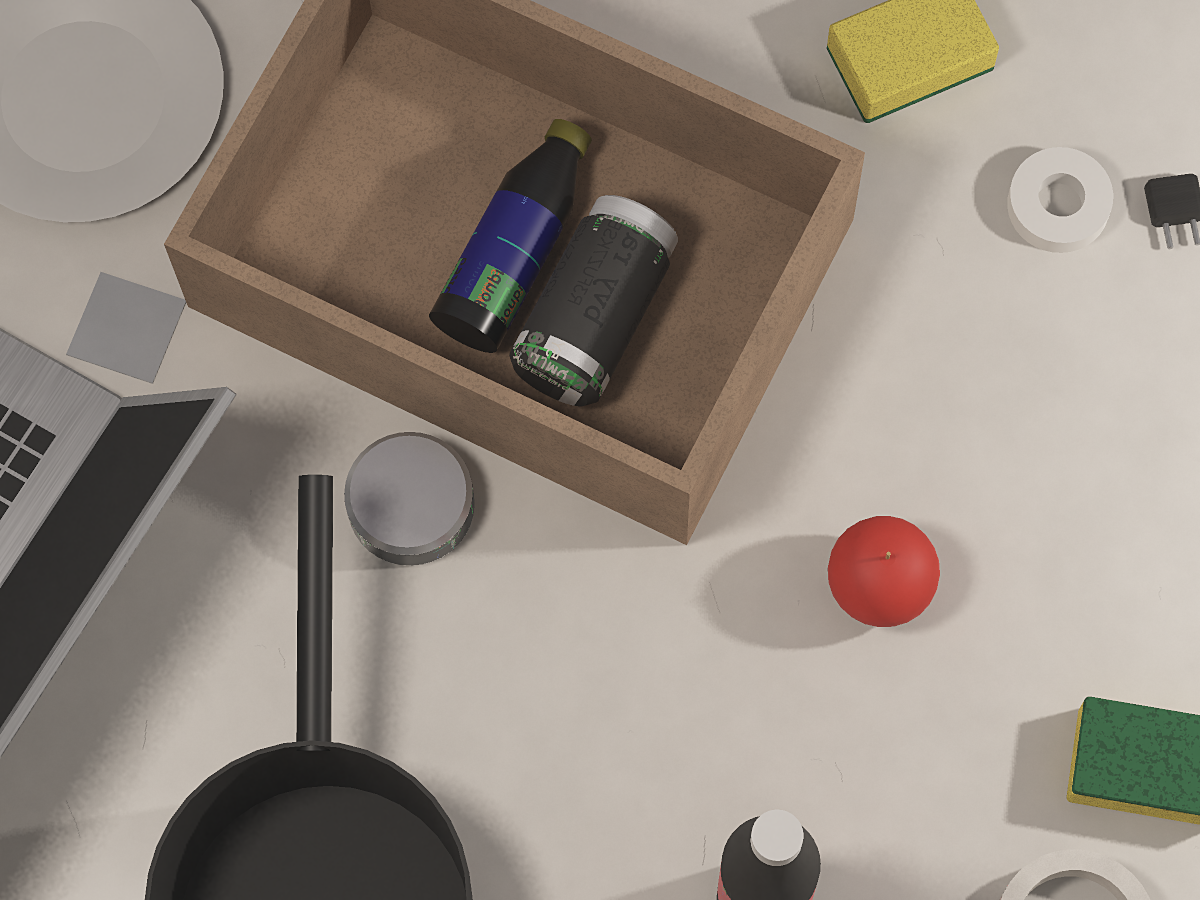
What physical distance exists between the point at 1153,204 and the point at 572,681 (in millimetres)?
516

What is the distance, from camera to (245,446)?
219.8cm

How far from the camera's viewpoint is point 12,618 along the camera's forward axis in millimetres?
2076

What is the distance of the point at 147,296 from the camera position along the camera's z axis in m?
2.228

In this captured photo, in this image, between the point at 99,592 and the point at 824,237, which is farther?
the point at 824,237

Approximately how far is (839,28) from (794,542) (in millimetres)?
361

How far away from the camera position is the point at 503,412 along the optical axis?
6.867ft

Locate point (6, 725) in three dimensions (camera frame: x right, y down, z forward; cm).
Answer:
(-35.3, 16.4, 193.9)

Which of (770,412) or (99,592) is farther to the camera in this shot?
(770,412)

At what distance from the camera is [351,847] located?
211.2 cm

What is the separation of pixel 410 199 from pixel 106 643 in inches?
14.57

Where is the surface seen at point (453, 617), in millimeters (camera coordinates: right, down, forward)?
(-97, 111, 2161)

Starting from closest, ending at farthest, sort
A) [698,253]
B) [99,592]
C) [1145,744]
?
[99,592]
[1145,744]
[698,253]

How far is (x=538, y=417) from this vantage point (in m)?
2.076

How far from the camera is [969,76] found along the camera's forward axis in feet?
7.427

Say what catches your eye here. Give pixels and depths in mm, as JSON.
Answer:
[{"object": "plug", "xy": [1174, 203], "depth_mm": 2225}, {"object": "tile", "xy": [126, 327], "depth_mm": 2222}]

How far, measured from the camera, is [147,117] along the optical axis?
226.6cm

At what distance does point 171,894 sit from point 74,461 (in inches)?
12.20
